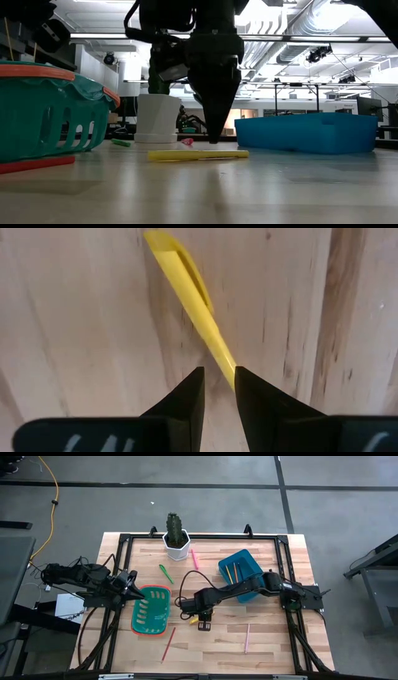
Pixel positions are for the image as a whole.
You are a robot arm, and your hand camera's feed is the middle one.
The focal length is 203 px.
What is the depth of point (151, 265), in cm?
11.5
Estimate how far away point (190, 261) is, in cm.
10.9
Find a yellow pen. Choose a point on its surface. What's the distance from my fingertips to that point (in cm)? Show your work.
Where the fingertips would meet: pixel (222, 374), depth ≈ 10.9 cm
Yellow pen: pixel (189, 290), depth ≈ 10.9 cm
Ahead = object depth - fingertip depth = 10.9 - 10.9 = 0.0 cm
Right of the fingertips ≈ -1.8 cm
Down from the fingertips ≈ -4.5 cm
Total distance = √(ahead² + right² + down²) = √(0.0² + (-1.8)² + (-4.5)²) = 4.8 cm
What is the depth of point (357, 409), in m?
0.13
